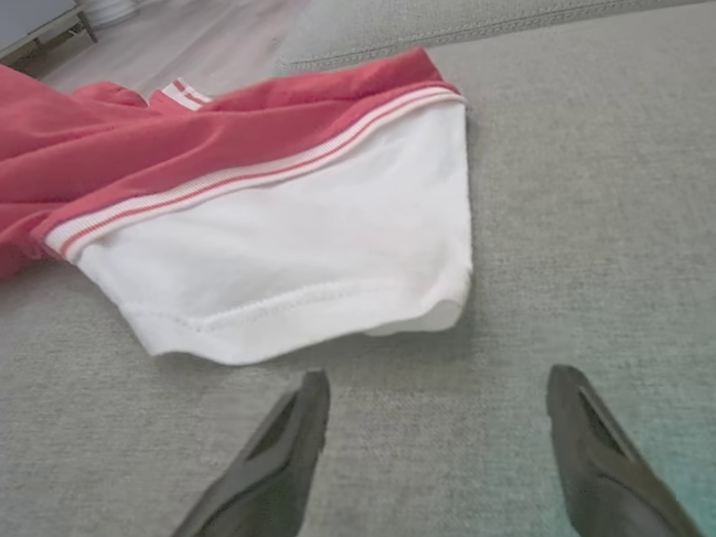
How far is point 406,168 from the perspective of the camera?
192 mm

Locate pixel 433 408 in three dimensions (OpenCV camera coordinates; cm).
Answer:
(1.7, 3.2, 12.0)

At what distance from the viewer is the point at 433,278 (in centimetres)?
13.9

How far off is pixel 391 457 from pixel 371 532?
0.017 m

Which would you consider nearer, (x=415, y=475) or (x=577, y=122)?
(x=415, y=475)

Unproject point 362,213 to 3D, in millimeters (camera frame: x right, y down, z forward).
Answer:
(2, -17, 178)

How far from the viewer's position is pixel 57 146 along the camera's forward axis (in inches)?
8.68

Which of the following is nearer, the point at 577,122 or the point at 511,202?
the point at 511,202

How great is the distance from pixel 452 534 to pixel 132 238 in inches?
5.51

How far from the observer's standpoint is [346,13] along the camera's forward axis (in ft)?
1.853

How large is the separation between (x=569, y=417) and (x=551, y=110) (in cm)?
15.6

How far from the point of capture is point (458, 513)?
101 millimetres

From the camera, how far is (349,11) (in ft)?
1.858

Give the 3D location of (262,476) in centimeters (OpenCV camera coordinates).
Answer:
(-1.4, 3.1, 8.0)

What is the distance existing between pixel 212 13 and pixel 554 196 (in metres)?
2.811

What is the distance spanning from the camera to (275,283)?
0.154 meters

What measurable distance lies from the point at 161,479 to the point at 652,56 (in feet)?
0.798

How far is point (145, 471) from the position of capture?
133 millimetres

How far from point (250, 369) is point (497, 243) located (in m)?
0.077

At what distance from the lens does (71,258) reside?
0.630ft

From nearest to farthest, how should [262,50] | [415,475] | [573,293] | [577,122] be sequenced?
[415,475] → [573,293] → [577,122] → [262,50]

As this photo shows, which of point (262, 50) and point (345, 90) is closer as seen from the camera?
point (345, 90)

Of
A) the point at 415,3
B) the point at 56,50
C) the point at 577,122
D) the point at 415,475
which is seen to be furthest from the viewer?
the point at 56,50
